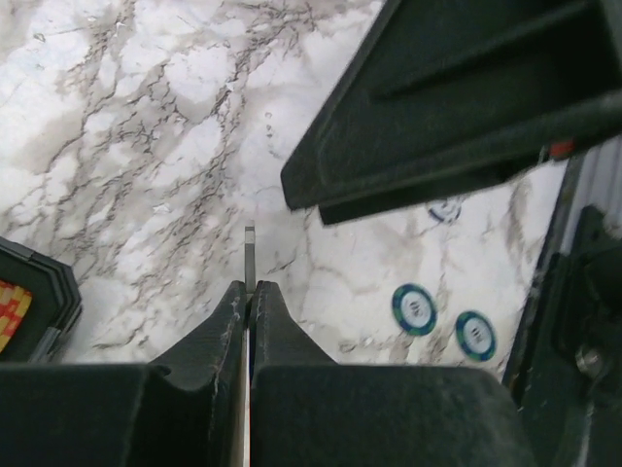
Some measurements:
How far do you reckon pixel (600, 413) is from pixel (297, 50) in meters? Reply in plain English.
Roughly 0.405m.
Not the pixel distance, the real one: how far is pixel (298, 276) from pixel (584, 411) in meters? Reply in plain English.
roughly 0.273m
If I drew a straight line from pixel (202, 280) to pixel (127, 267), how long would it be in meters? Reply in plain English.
About 0.045m.
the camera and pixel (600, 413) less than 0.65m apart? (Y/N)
Y
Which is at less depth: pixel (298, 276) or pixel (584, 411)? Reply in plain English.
That would be pixel (298, 276).
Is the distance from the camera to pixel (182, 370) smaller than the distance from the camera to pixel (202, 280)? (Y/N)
Y
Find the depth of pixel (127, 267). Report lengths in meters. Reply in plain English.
Roughly 0.239m from the viewpoint.
